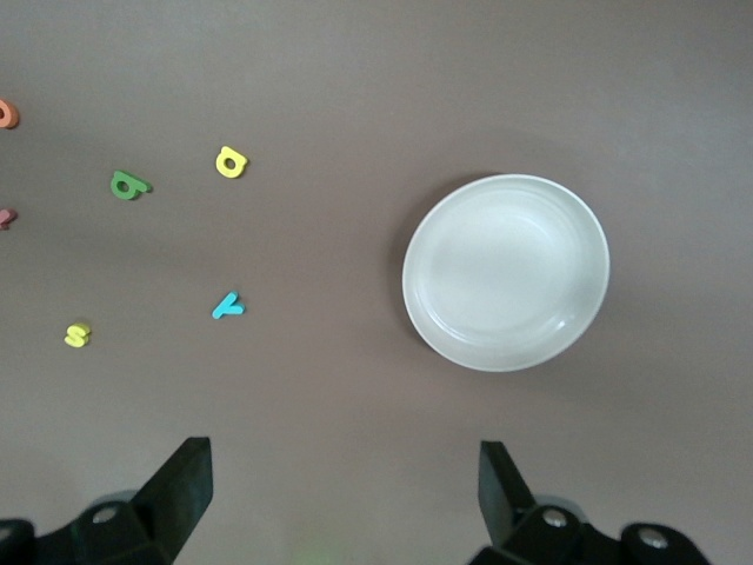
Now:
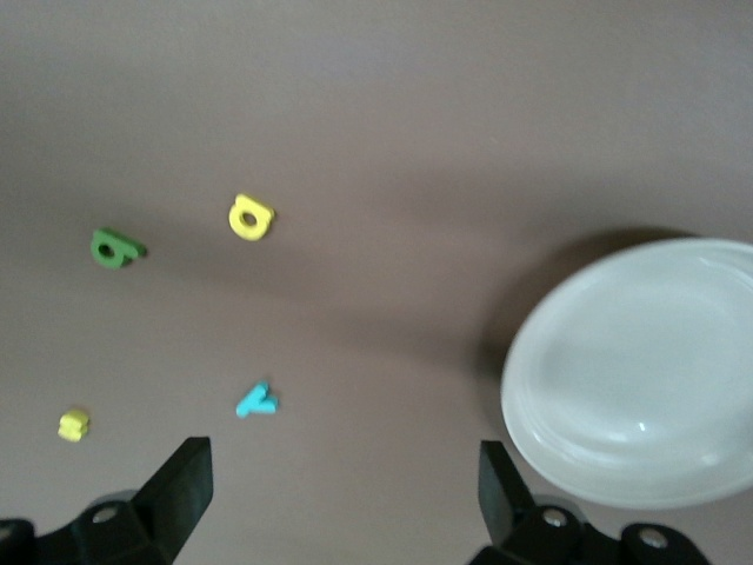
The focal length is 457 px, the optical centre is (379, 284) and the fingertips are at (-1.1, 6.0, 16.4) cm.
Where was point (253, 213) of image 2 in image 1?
[233, 159]
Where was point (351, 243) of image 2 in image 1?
[300, 181]
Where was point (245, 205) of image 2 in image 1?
[228, 153]
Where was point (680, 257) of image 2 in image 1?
[508, 186]
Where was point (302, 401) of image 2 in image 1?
[263, 303]
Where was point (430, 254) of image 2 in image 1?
[352, 190]
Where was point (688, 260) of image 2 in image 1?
[514, 190]
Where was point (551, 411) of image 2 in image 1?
[438, 303]
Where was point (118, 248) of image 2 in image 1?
[132, 184]
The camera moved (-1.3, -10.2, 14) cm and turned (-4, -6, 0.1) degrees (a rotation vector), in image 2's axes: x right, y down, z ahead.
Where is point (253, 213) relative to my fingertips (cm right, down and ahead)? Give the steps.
In image 1: (233, 159)
Lens distortion: small
Corrected for the turn = (233, 159) rotated by (4, 6, -0.1) degrees = (281, 128)
Shift in y = 128 - 213 = -85 px
Pixels from centre = 128 - 284 = -156 px
Depth = (focal length * move down - pixels from centre * move ahead) / shift = (457 * (-10.2) - (-156) * 14) / (-85) = (-4661.4 - (-2184)) / (-85) = -2477.4 / (-85) = 29.1 cm
Right of the camera = (x - centre x) * depth / focal length = (253 - 379) * 29.1 / 457 = -8.0 cm
Down from the camera = (y - centre y) * depth / focal length = (213 - 284) * 29.1 / 457 = -4.5 cm
From the fingertips = (right, down, depth) - fingertips = (-8.0, -4.5, 29.1) - (-1.1, 6.0, 16.4) = (-6.9, -10.5, 12.7) cm
Would closing now pinch that exact spot? no
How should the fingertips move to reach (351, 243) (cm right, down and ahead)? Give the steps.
In image 1: (300, 181)
Lens distortion: small
Corrected for the turn = (300, 181) rotated by (4, 6, -0.1) degrees = (347, 148)
Shift in y = 148 - 243 = -95 px
Pixels from centre = 148 - 284 = -136 px
Depth = (focal length * move down - pixels from centre * move ahead) / shift = (457 * (-10.2) - (-136) * 14) / (-95) = (-4661.4 - (-1904)) / (-95) = -2757.4 / (-95) = 29.0 cm
Right of the camera = (x - centre x) * depth / focal length = (351 - 379) * 29.0 / 457 = -1.8 cm
Down from the camera = (y - centre y) * depth / focal length = (243 - 284) * 29.0 / 457 = -2.6 cm
From the fingertips = (right, down, depth) - fingertips = (-1.8, -2.6, 29.0) - (-1.1, 6.0, 16.4) = (-0.7, -8.6, 12.6) cm
Would closing now pinch that exact spot? no
